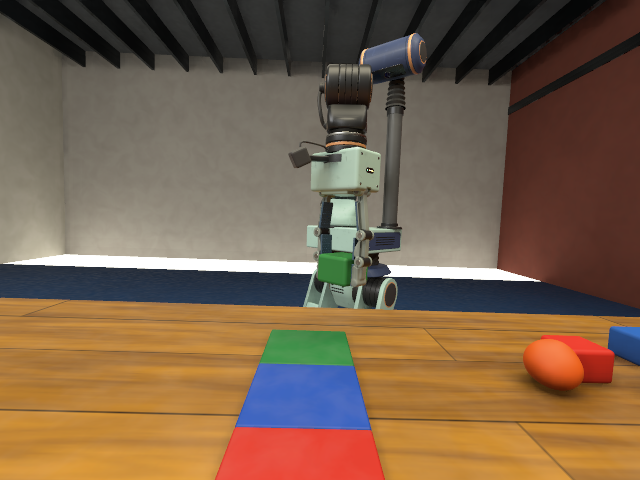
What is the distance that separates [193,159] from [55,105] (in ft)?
10.26

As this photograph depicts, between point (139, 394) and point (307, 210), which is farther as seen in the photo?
point (307, 210)

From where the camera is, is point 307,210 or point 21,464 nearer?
point 21,464

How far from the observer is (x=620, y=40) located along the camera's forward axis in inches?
184.13

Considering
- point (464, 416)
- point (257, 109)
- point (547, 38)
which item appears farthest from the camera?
point (257, 109)

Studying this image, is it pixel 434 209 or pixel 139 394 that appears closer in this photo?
pixel 139 394

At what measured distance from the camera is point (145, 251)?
743.8 centimetres

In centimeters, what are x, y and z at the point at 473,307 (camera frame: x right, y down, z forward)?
(195.1, 85.8, 403.2)

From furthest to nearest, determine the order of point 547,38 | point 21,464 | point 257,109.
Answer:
1. point 257,109
2. point 547,38
3. point 21,464

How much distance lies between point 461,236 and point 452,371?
7793 mm

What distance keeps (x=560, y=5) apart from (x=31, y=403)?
7.44 metres

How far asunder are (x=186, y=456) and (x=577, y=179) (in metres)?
6.88

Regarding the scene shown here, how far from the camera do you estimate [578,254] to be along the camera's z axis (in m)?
5.29

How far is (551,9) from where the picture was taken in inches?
204.25

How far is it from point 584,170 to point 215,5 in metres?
6.76

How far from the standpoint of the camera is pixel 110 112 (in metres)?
7.21

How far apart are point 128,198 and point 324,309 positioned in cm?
806.7

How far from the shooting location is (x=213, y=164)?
24.036 feet

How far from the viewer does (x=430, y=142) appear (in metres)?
7.38

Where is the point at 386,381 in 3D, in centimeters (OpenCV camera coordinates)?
(8.4, 17.9, 40.1)

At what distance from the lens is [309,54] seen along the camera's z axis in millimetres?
6897

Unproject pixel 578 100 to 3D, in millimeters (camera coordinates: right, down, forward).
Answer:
(4396, -2372, 5395)

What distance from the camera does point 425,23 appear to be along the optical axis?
5673 millimetres
